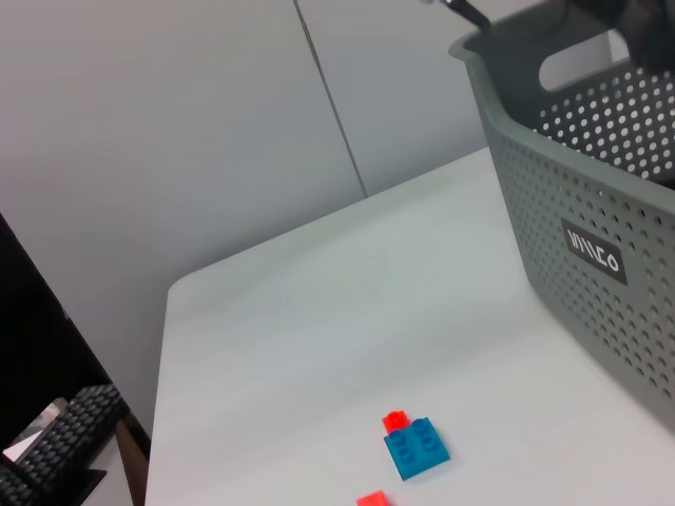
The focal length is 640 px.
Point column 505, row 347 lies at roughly 46.6 cm from the camera.
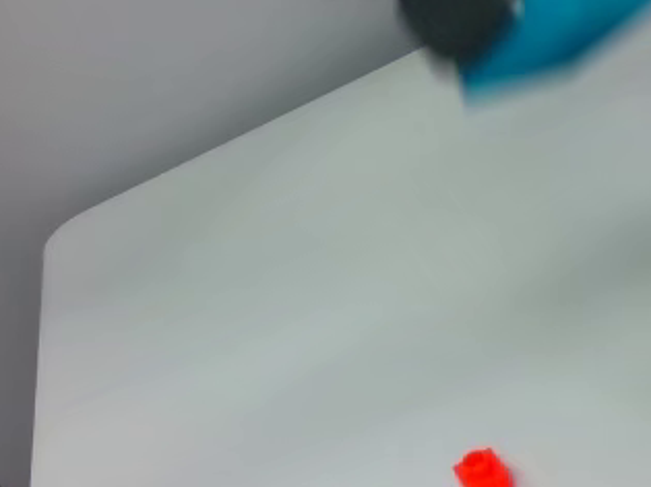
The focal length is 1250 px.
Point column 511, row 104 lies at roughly 68.9 cm from the camera.
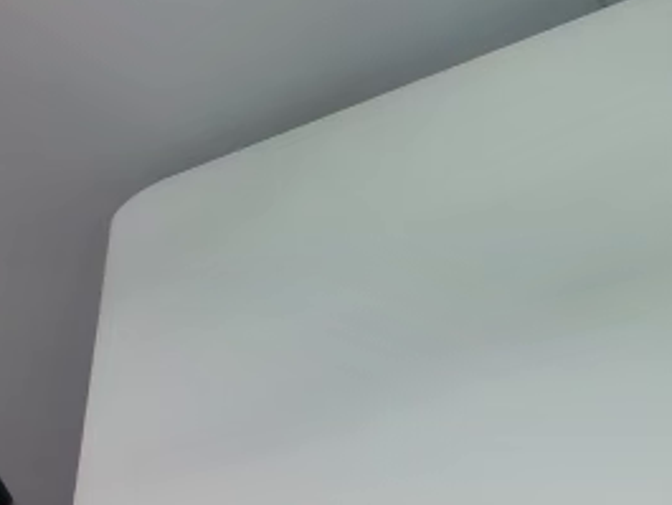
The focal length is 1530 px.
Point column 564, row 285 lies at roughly 54.9 cm from the camera.
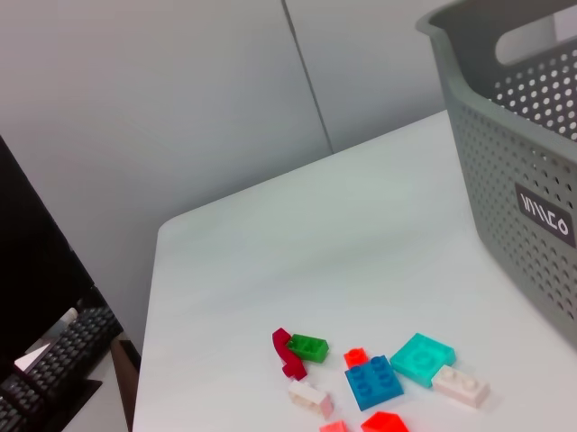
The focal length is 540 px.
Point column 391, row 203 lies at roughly 59.0 cm from the camera.
